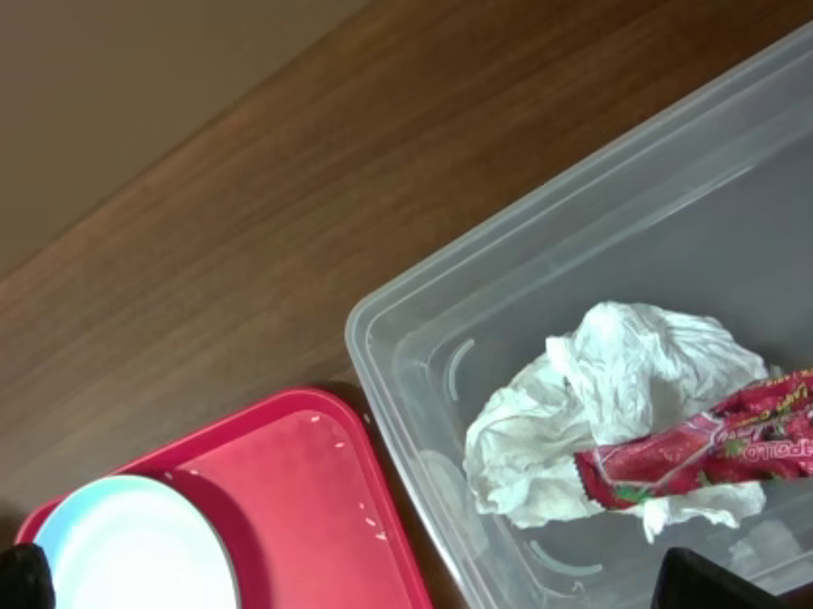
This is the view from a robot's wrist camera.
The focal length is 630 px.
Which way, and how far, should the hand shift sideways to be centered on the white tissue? 15 cm to the right
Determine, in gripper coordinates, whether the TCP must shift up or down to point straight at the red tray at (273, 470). down
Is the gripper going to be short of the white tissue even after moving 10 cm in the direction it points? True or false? true
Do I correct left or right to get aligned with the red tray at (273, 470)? left
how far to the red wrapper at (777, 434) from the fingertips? 28 cm
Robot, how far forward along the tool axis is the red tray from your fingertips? 27 cm
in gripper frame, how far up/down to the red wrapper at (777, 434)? 9 cm down
